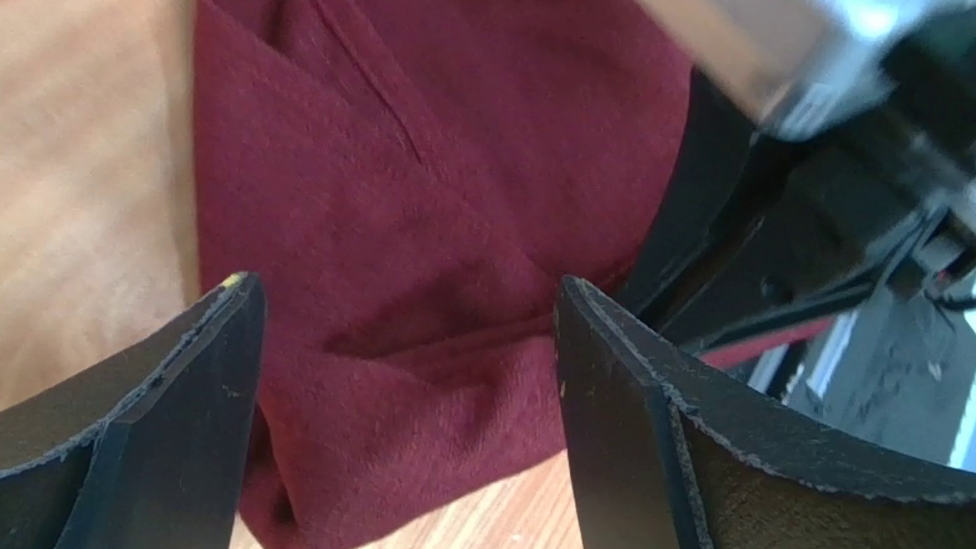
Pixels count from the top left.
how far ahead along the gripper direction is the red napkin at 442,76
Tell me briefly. Around 12.6 centimetres forward.
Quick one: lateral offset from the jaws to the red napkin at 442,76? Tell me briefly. Best guess: 1.0 centimetres to the right.
